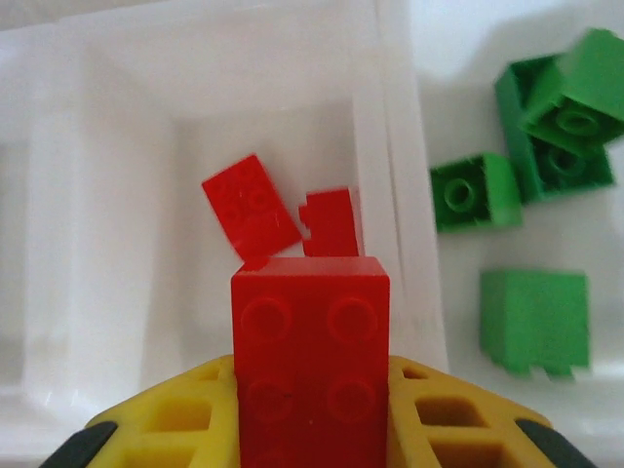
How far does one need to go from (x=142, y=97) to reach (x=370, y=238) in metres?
0.126

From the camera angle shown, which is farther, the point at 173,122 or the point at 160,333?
the point at 173,122

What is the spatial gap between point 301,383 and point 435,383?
27mm

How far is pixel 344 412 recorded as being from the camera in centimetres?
7.0

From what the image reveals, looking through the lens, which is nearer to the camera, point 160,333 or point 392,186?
point 392,186

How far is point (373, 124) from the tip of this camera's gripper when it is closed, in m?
0.082

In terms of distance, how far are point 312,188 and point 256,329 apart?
142 millimetres

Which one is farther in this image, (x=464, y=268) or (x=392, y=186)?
(x=464, y=268)

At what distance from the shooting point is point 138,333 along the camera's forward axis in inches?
6.48

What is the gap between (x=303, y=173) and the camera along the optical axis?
0.206 m

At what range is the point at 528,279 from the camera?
154mm

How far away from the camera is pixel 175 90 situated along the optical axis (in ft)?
0.585

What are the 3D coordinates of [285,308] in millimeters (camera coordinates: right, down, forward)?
(-4, 13, 68)

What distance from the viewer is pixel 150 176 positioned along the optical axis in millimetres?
184

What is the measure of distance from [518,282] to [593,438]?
88 millimetres

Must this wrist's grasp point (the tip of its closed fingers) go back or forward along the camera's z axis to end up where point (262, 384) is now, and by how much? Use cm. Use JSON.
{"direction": "back", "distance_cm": 2.0}

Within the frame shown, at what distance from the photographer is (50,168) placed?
5.55 inches

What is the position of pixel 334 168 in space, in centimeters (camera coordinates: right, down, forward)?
(1.5, -3.6, 20.4)

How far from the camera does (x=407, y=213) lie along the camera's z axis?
0.119 metres

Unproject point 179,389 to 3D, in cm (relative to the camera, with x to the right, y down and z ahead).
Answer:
(-2.4, 2.9, 7.2)

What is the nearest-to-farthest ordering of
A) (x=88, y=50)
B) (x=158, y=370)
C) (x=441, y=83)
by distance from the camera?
1. (x=88, y=50)
2. (x=158, y=370)
3. (x=441, y=83)

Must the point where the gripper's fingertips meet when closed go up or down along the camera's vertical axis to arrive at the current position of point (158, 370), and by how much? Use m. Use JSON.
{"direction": "down", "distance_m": 0.028}

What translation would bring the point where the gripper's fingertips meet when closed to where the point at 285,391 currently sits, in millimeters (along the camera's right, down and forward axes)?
(-6, -6, -23)

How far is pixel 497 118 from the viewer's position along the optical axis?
0.633 feet

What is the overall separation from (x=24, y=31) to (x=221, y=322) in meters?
0.152

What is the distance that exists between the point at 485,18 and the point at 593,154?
90 mm

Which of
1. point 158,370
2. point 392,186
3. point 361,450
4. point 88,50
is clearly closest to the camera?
point 361,450
